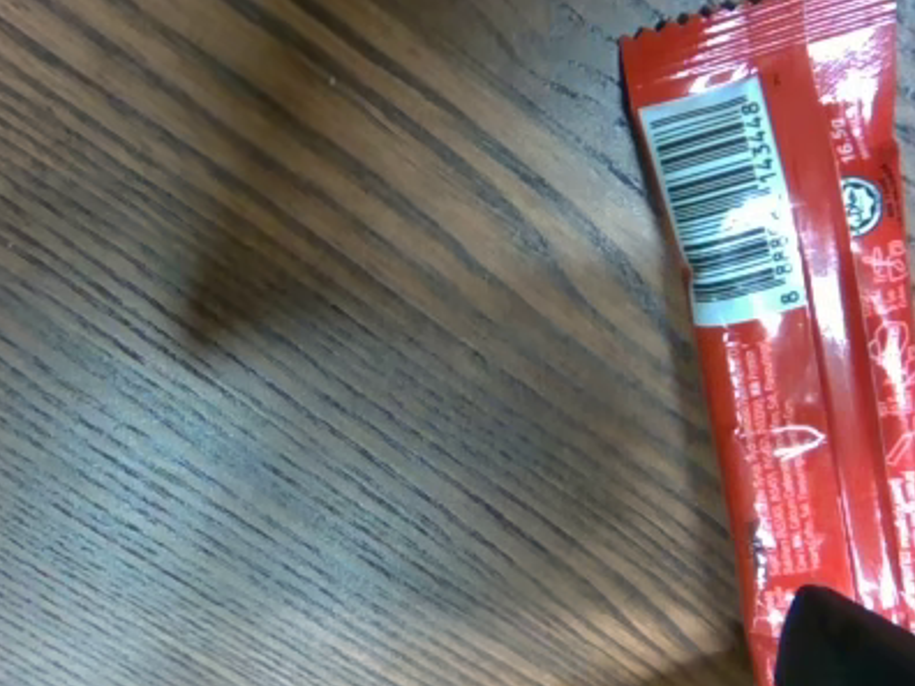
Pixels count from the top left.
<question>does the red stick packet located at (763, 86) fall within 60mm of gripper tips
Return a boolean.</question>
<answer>false</answer>
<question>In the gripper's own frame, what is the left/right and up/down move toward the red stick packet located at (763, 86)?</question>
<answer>55mm to the right, 62mm up</answer>
